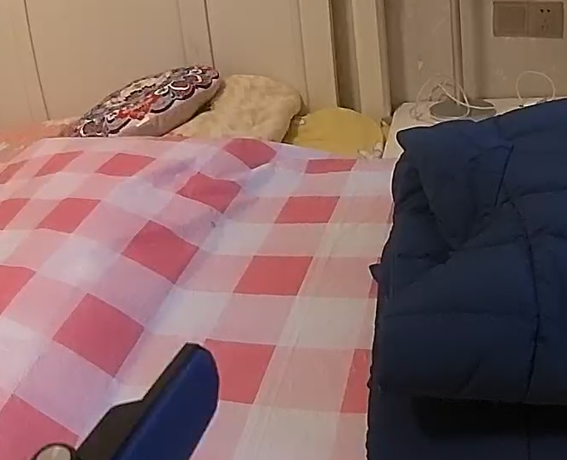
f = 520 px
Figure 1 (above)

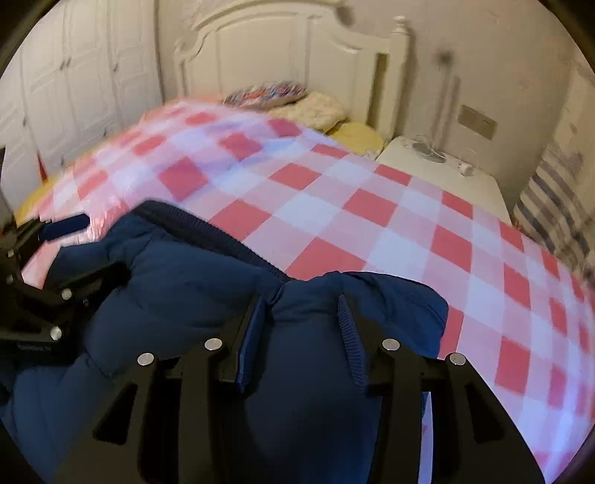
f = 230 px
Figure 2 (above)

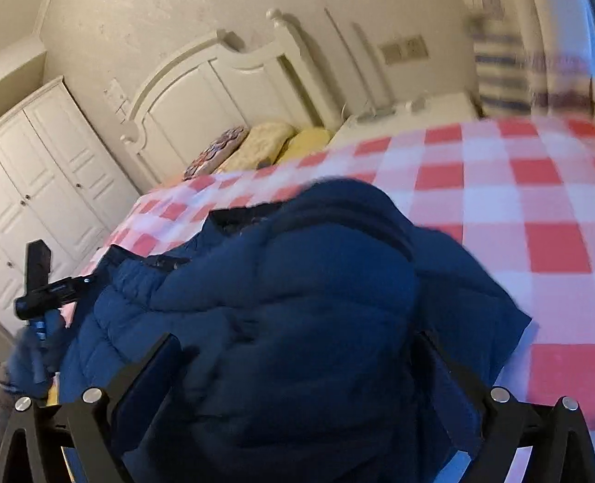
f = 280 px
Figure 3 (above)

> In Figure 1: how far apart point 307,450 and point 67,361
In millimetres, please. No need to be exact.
189 millimeters
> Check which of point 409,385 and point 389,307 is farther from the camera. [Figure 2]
Point 389,307
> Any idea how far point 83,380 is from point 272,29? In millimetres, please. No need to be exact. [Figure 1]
1063 millimeters
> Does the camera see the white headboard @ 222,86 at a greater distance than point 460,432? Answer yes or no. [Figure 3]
Yes
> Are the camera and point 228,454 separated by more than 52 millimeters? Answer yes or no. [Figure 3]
Yes
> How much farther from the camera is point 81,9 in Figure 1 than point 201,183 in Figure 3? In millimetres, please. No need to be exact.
643 millimeters
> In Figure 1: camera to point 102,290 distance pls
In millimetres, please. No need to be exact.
418 millimeters
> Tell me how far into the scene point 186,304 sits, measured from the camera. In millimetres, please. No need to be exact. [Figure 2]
124 millimeters
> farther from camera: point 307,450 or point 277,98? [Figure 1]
Point 277,98
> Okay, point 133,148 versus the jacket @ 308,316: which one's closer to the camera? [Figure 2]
The jacket @ 308,316
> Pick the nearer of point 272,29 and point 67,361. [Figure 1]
Point 67,361
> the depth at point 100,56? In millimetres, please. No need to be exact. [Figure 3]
1301 millimeters
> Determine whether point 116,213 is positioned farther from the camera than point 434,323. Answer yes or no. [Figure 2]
Yes
